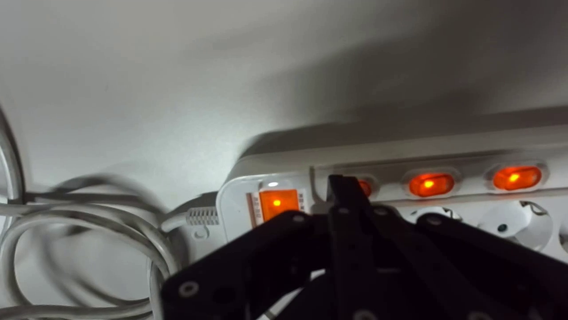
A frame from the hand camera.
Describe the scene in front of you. A white power strip with glowing orange-red switches lies on a pale surface, with its light-coloured cord coiled on the left. My dark gripper reaches in from the bottom and covers part of the strip. The lighting is dim, and shadows fall across the surface.
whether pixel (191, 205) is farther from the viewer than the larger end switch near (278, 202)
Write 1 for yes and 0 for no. 1
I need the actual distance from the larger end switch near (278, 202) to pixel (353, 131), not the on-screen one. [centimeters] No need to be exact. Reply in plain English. Looks like 7 cm.
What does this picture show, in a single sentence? A dark gripper is positioned over a white power strip with illuminated switches, next to a loosely coiled cable.
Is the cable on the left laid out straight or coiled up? It is coiled up in loose loops.
